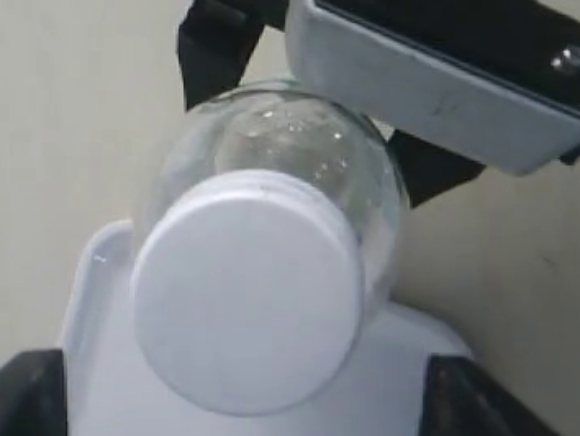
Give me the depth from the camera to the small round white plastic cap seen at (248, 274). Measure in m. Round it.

About 0.13 meters

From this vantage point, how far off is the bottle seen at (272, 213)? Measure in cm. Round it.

About 13 centimeters

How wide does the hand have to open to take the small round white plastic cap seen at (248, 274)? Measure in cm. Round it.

About 4 centimeters

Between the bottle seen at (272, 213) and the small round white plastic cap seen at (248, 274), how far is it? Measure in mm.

About 11 millimeters

